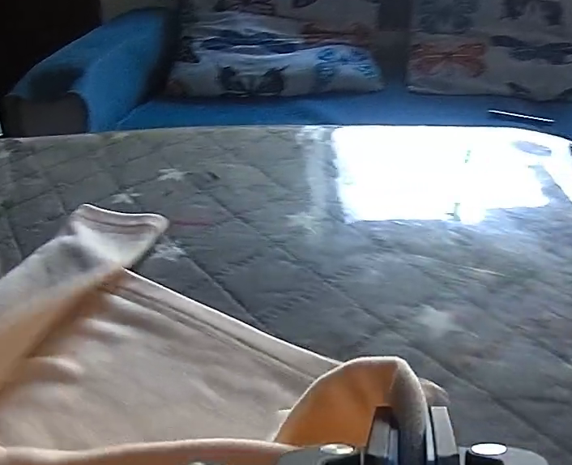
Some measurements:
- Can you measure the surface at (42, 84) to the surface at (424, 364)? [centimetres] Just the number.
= 133.1
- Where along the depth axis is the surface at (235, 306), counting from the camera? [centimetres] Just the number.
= 36.2
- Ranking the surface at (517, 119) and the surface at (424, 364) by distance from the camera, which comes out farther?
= surface at (517, 119)
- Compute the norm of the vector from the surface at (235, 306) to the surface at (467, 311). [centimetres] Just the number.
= 13.9
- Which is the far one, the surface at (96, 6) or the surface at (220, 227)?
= surface at (96, 6)
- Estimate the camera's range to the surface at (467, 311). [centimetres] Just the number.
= 34.0
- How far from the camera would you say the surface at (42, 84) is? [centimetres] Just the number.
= 136.4
